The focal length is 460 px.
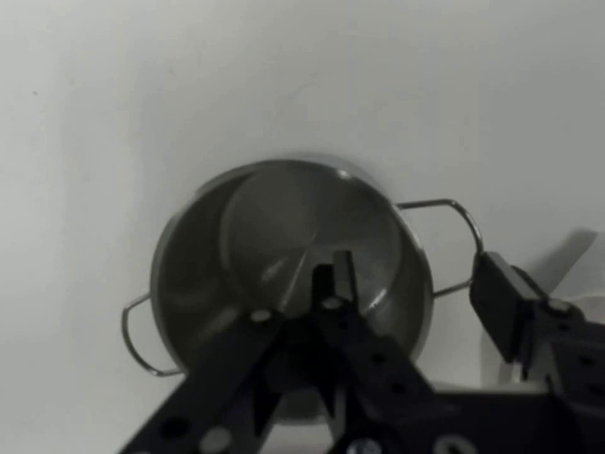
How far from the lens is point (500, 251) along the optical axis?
21.2cm

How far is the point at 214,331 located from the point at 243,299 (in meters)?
0.028

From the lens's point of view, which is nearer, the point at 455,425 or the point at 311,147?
the point at 455,425

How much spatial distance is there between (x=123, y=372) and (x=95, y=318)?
0.108ft

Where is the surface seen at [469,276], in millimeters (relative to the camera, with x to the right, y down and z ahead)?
(80, 24, 217)

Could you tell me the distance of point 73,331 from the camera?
0.251 m

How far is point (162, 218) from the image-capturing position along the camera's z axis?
0.756 feet

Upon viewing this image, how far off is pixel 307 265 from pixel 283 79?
84 mm

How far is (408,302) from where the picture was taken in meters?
0.193

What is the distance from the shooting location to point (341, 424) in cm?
10.7

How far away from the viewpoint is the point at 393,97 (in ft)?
0.665

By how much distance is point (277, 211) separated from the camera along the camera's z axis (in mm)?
204

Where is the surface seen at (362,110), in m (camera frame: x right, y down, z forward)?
(0.027, -0.052, 0.206)

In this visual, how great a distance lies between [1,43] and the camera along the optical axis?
8.62 inches

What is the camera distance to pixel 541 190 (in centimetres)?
20.3

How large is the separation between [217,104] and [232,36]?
3.0 cm

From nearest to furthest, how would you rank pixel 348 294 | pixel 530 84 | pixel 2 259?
pixel 348 294, pixel 530 84, pixel 2 259

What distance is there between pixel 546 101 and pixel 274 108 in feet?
0.390

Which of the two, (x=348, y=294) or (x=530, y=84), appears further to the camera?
(x=530, y=84)

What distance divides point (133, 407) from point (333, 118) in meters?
0.189

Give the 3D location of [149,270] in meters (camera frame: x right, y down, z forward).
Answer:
(-0.077, 0.022, 0.238)

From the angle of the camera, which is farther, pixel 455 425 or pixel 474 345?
pixel 474 345

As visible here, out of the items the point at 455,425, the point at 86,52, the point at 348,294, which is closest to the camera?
the point at 455,425
